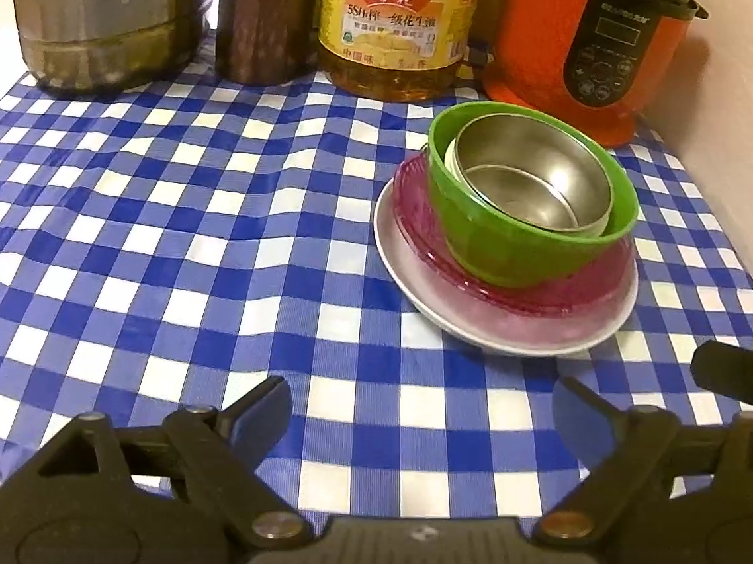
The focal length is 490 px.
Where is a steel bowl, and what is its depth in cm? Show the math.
Pixel: (526, 166)
Endpoints: (456, 139), (612, 204)
Size in the image = sqrt((612 - 456)^2 + (204 - 139)^2) = 169 px
Actual size ≈ 11.6 cm
Depth = focal length * actual size / size in the image = 490 * 11.6 / 169 = 33.6 cm
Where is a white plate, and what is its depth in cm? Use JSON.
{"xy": [474, 321], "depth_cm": 30.2}
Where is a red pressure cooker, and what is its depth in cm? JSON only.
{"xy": [599, 10], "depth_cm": 40.9}
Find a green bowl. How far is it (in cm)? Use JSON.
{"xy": [507, 252], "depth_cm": 29.3}
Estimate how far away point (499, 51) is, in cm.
52.5
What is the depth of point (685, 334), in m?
0.38
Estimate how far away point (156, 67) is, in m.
0.47
